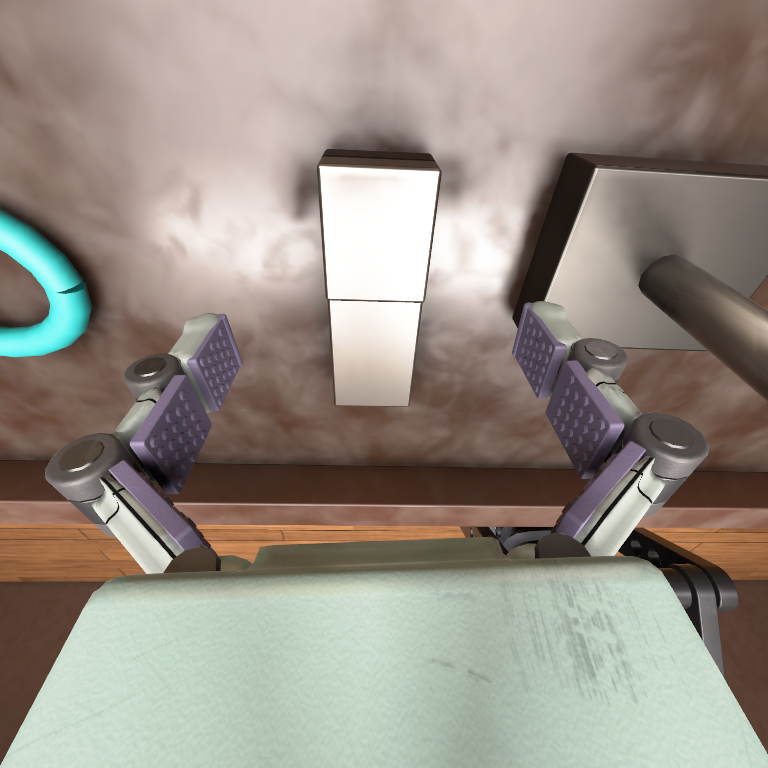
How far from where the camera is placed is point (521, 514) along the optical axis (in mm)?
313

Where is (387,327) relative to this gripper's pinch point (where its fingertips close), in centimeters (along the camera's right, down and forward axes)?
(0.5, -1.1, 6.1)

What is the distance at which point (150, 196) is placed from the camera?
17.9 centimetres

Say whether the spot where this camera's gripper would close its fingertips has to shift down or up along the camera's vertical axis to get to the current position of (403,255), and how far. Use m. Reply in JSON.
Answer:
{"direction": "up", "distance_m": 0.039}

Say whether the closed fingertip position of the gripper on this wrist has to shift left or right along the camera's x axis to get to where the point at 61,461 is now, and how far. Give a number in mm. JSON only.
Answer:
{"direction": "left", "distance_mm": 68}

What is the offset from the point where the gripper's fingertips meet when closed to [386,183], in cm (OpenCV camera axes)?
(0.4, -6.1, 0.9)

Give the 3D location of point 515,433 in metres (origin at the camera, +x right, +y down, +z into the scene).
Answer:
(0.109, 0.041, 0.304)

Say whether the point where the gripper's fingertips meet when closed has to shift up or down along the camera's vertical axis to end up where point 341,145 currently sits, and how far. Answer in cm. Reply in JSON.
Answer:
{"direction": "up", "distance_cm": 9.0}

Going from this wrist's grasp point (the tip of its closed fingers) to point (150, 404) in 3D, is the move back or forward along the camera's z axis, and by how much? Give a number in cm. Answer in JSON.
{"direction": "back", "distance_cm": 4.3}

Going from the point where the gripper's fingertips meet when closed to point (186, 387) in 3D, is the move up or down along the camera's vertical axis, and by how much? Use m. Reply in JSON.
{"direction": "down", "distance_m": 0.020}

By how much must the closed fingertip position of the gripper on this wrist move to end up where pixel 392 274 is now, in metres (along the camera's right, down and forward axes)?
(0.007, -0.032, 0.034)

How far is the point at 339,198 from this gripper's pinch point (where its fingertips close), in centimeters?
6.0

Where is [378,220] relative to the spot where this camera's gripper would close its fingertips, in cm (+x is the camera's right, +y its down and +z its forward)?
(0.1, -5.1, 1.8)

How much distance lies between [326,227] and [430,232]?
0.149ft

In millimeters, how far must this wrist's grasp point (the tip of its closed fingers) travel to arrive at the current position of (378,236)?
51

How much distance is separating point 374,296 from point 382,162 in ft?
0.19

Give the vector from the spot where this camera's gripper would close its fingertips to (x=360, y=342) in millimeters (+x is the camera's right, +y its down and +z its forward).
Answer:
(-10, -4, 68)

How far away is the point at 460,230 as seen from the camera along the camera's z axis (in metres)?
0.19

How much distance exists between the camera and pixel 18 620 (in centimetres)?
228.6

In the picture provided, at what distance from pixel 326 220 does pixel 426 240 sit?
0.146ft
